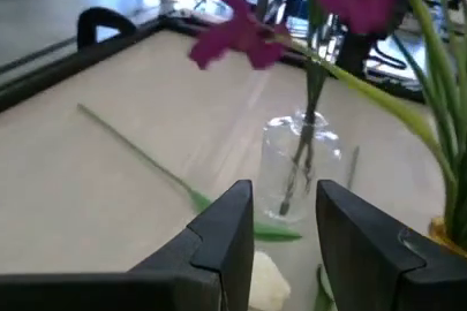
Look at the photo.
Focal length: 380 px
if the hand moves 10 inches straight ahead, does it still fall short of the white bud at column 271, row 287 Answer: No.
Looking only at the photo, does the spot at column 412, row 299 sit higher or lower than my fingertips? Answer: Lower.
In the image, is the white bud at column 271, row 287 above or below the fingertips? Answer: Below.
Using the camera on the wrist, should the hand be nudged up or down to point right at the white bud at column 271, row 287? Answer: Down.
